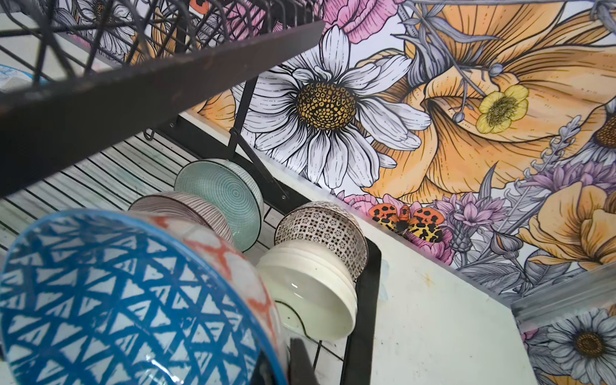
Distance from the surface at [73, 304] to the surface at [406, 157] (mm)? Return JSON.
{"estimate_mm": 468}
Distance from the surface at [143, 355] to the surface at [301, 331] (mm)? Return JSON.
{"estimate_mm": 203}
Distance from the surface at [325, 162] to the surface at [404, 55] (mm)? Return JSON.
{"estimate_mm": 202}
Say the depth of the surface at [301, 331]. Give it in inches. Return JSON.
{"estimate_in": 10.9}
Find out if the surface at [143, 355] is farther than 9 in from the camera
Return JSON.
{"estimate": false}
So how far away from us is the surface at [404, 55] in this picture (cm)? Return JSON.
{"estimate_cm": 38.7}
